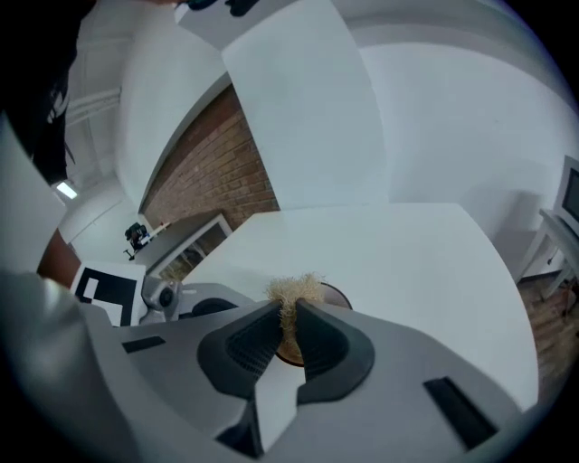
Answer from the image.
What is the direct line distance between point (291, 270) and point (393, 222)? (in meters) Roughly 0.291 meters.
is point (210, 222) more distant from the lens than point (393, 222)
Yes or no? Yes.
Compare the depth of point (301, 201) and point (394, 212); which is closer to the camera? Point (394, 212).
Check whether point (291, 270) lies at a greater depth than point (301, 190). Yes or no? No.
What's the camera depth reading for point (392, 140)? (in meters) Roughly 0.354 meters.
